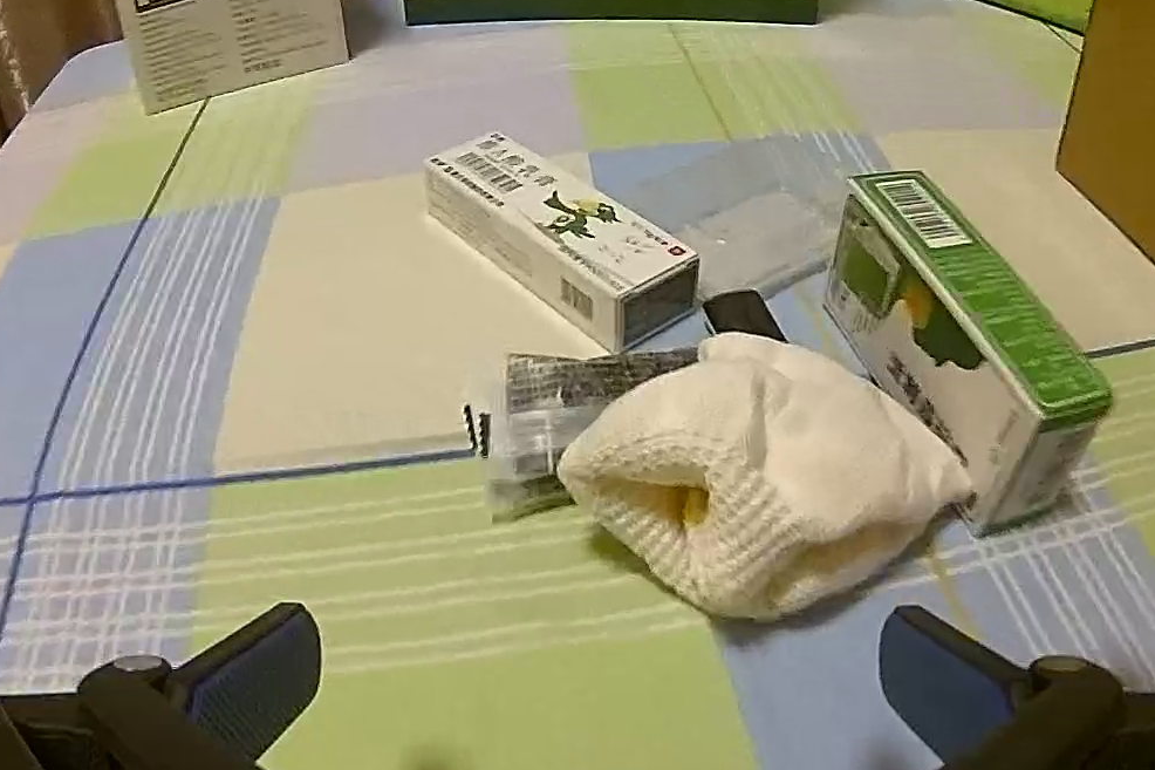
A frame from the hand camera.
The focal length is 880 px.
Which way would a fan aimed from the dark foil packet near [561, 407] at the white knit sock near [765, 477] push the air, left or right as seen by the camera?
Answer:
right
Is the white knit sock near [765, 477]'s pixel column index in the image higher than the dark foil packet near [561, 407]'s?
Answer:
yes
